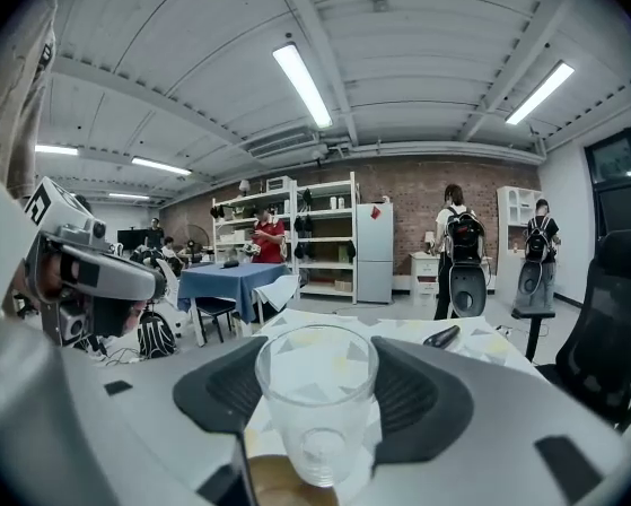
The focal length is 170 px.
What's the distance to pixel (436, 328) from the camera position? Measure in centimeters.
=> about 42.3 cm
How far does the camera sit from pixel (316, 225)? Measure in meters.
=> about 3.224 m
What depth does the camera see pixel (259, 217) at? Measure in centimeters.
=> about 217.1 cm
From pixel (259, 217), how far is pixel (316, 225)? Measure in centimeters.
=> about 130.2 cm
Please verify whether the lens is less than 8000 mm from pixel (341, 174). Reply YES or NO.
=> YES
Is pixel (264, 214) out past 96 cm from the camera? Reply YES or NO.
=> YES
